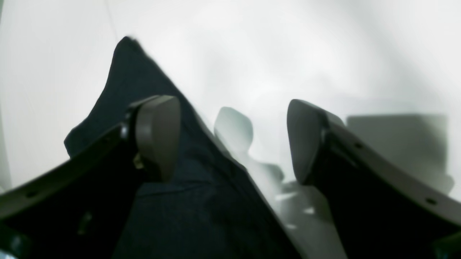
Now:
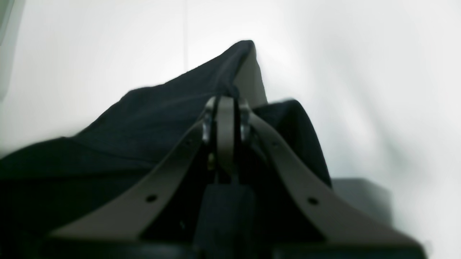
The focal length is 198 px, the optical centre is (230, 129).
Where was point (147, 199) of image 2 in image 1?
on the gripper
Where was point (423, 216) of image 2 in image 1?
out of view
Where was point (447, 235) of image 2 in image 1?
out of view
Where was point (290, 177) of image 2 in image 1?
on the gripper
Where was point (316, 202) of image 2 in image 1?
on the gripper
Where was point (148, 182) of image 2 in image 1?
on the gripper
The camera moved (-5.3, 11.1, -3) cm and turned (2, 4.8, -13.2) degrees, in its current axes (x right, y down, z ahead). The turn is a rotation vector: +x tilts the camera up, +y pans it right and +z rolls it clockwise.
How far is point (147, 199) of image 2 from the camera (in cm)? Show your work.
In image 1: it moves with the camera, so can't triangulate
Depth ≈ 5.8 cm
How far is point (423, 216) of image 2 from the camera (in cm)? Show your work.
In image 1: out of view, so can't triangulate
Depth ≈ 13.2 cm
